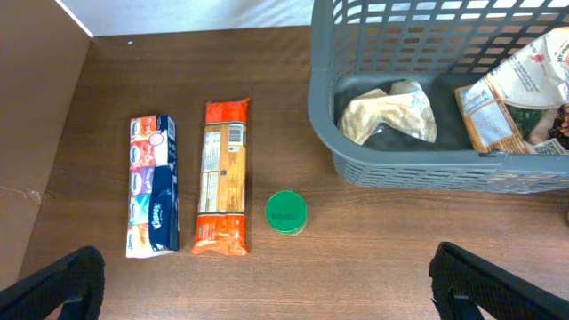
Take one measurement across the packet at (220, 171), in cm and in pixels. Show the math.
True span ≈ 29.3 cm
Edges: (220, 252), (221, 102)
Span in pixels = √((221 - 220)² + (252 - 102)²) = 150 px
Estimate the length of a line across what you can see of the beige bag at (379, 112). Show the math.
True span ≈ 15.9 cm
Edges: (341, 113), (432, 111)
Span in pixels = √((432 - 341)² + (113 - 111)²) = 91 px
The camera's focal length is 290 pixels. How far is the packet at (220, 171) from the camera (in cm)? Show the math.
Distance from the camera = focal length × true span / span in pixels = 290 × 29.3 / 150 = 56.6 cm
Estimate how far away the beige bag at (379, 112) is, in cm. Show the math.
Distance from the camera = focal length × true span / span in pixels = 290 × 15.9 / 91 = 50.7 cm
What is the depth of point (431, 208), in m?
0.51
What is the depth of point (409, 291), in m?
0.47
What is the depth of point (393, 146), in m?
0.53
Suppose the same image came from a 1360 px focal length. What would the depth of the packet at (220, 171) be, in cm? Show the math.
Distance from the camera = focal length × true span / span in pixels = 1360 × 29.3 / 150 = 265.7 cm
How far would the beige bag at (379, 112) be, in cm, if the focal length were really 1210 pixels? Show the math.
Distance from the camera = focal length × true span / span in pixels = 1210 × 15.9 / 91 = 211.4 cm
